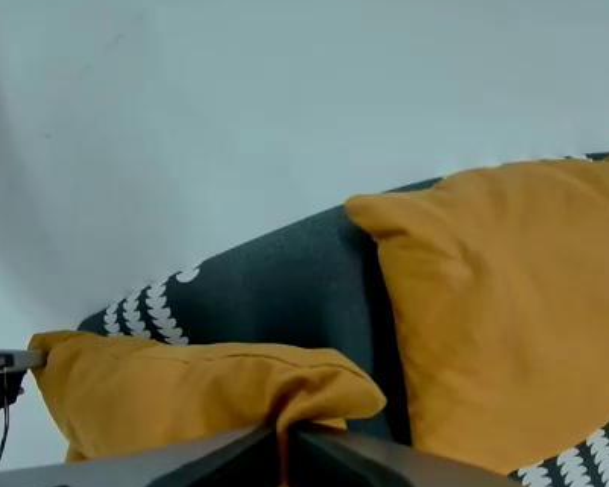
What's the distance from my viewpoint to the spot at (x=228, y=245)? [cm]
31.6 cm
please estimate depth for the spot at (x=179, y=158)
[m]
0.251 m
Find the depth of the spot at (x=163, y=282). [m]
0.320 m
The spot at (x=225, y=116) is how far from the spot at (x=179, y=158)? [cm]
7.1 cm
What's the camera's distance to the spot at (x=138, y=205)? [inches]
10.7 in
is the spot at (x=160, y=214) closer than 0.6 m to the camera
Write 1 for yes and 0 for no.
1
